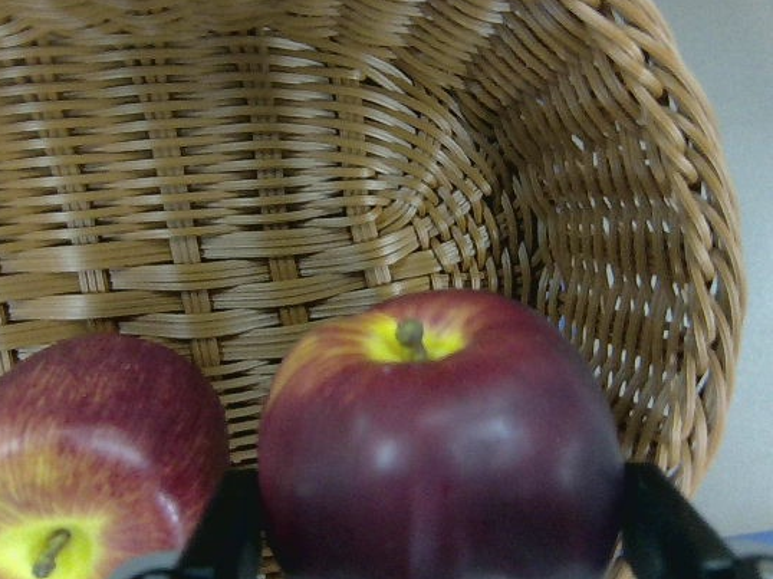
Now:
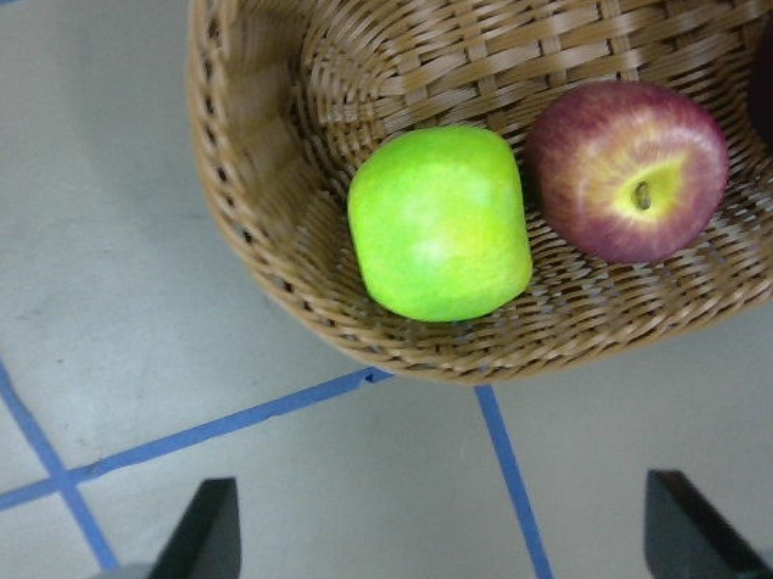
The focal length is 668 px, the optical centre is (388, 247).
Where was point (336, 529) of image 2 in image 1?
out of view
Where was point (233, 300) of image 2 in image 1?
out of view
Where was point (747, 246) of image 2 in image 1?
out of view
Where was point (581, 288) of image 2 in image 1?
out of view
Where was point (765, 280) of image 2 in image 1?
out of view
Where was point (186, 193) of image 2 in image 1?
out of view
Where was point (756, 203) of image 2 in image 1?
hidden
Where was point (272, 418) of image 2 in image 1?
out of view
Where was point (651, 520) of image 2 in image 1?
on the gripper
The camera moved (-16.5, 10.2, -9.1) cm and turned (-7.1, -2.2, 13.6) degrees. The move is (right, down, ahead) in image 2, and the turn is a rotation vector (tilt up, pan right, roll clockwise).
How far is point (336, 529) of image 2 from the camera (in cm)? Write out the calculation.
In image 1: out of view, so can't triangulate
Depth by eye ≈ 39.3 cm
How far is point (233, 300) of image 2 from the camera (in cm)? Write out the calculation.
In image 1: out of view, so can't triangulate
Depth by eye ≈ 34.6 cm
